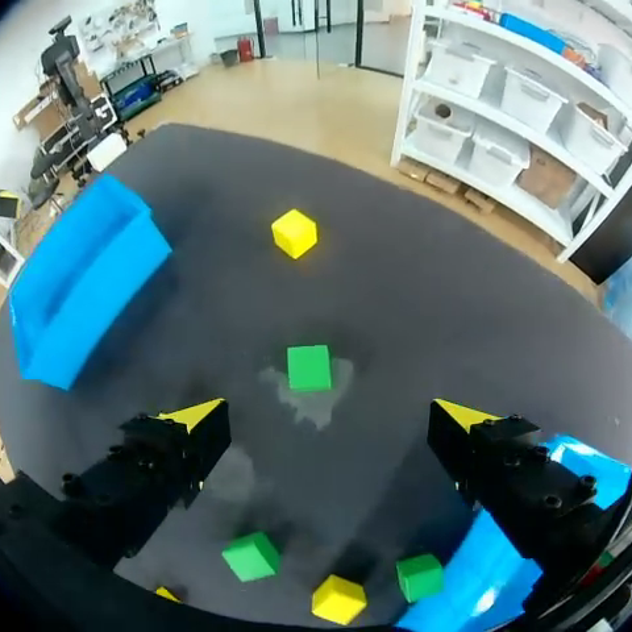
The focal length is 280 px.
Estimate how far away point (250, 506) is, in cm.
16.8
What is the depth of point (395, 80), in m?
2.088
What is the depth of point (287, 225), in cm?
24.7
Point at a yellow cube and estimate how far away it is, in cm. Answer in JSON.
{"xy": [294, 229], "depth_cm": 24.6}
